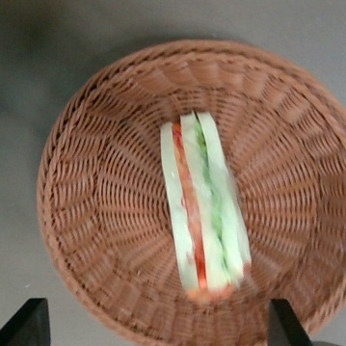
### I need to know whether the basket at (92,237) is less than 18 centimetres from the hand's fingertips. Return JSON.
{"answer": false}

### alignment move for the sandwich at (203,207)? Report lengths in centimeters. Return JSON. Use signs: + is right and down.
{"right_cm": 2.3, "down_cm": -1.6}

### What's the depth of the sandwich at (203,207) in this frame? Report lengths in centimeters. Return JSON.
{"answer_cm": 27.8}

